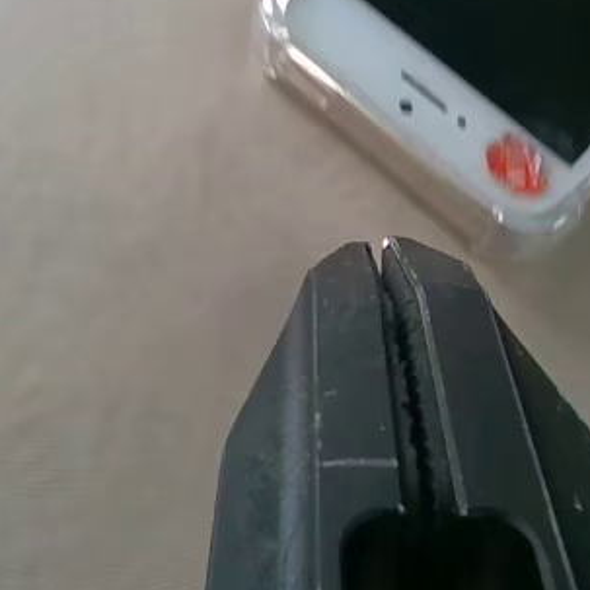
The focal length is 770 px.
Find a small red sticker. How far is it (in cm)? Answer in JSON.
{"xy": [516, 166], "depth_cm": 12.3}
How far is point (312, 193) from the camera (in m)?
0.127
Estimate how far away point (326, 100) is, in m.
0.127
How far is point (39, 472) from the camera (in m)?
0.099
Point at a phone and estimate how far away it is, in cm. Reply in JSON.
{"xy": [491, 36], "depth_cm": 13.3}
